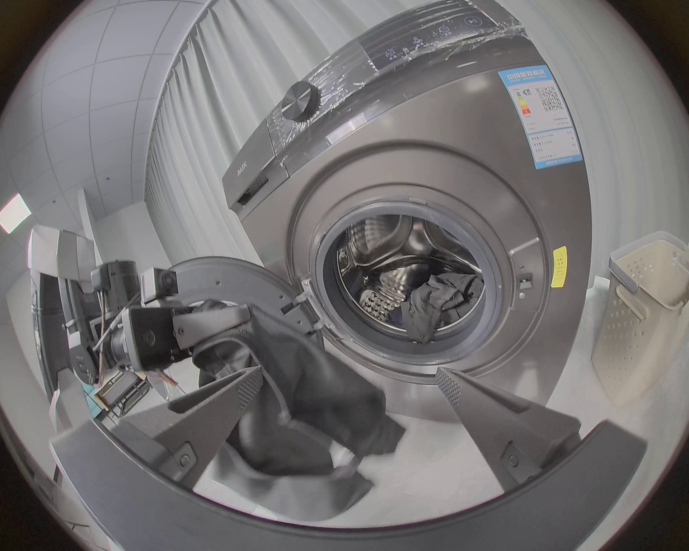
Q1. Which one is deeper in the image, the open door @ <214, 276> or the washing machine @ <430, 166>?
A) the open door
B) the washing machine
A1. A

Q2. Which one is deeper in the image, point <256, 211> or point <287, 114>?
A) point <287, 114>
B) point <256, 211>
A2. B

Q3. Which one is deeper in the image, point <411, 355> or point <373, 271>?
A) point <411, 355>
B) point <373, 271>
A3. B

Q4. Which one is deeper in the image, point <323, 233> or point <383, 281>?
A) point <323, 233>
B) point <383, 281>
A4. B

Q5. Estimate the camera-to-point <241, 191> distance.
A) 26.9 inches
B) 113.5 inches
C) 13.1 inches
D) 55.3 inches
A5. C

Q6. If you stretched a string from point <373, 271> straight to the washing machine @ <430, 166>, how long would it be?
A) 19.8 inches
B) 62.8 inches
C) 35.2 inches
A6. A

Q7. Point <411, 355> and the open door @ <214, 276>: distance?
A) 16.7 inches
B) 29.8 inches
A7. A

